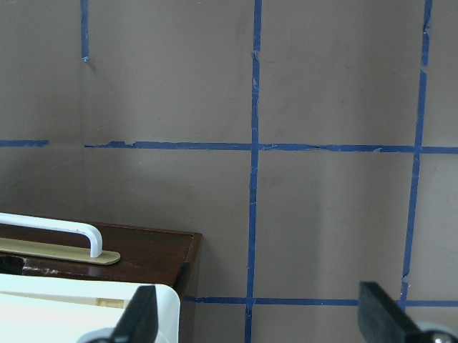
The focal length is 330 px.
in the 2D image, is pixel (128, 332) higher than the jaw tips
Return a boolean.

false

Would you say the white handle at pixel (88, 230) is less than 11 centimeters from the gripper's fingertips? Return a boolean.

false

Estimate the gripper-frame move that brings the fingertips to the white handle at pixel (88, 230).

left by 15.4 centimeters, down by 2.0 centimeters, forward by 17.1 centimeters

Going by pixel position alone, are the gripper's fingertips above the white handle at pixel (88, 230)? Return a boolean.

false

